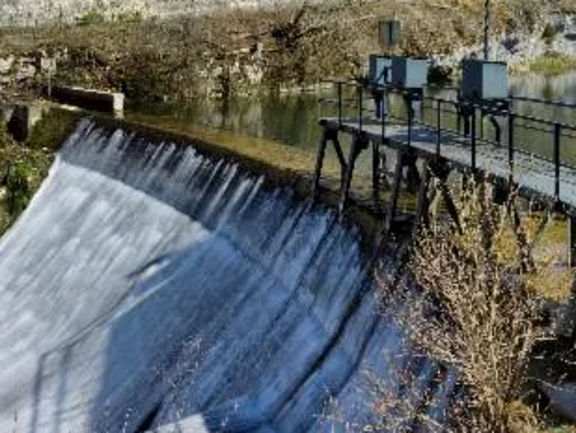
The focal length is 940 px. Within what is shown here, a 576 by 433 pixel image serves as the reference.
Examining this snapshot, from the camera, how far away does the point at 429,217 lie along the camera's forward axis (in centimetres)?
1334

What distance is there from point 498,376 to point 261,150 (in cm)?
1366

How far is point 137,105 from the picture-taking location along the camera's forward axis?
38544 millimetres

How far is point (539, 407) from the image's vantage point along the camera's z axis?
8913 mm

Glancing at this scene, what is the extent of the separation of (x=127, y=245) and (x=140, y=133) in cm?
486

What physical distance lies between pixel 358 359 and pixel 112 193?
11.3 m

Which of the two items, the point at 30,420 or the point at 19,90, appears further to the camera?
the point at 19,90

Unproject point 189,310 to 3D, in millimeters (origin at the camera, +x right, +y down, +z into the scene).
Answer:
(-1550, 1515, 15976)

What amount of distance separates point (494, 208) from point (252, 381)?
435 cm

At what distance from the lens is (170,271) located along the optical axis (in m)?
17.4

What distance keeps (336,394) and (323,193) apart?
540 cm

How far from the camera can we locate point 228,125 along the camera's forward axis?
3405cm

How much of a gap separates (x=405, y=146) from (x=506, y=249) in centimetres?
298

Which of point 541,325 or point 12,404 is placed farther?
point 12,404

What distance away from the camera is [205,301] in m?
15.9

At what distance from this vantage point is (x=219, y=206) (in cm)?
1822

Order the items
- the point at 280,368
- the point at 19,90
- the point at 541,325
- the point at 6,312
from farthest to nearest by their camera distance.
the point at 19,90
the point at 6,312
the point at 280,368
the point at 541,325

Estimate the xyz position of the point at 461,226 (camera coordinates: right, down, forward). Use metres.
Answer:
(1.99, 0.12, 10.65)

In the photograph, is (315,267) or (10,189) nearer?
(315,267)

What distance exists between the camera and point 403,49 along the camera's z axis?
53891 millimetres

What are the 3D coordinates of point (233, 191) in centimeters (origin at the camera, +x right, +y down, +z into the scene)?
(-97, -49, 1820)

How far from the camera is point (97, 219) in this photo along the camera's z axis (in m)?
21.4

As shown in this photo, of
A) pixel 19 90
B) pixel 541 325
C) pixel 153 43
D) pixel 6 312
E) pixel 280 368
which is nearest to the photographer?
pixel 541 325
